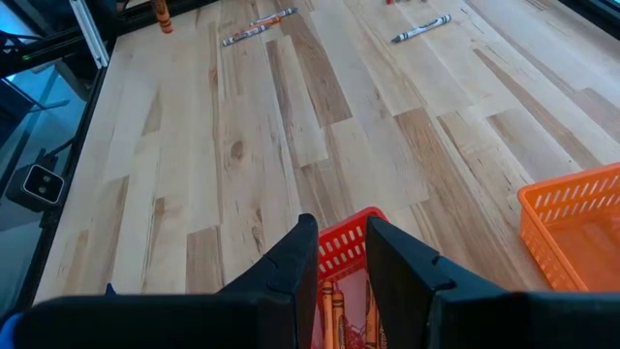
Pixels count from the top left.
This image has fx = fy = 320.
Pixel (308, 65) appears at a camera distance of 46.8 centimetres.
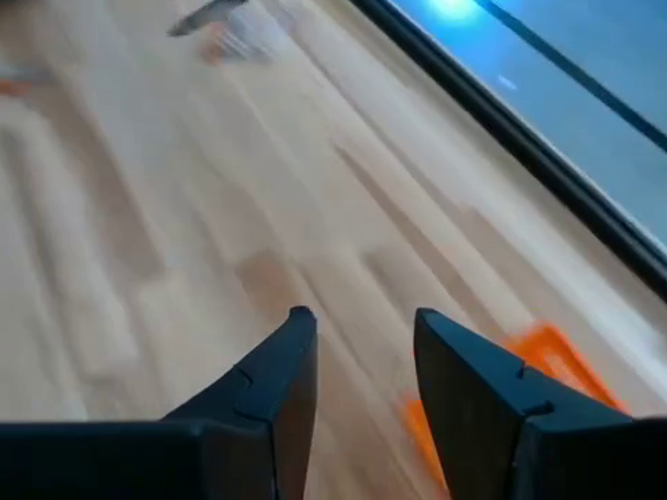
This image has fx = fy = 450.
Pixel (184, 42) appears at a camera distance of 49.0 centimetres.
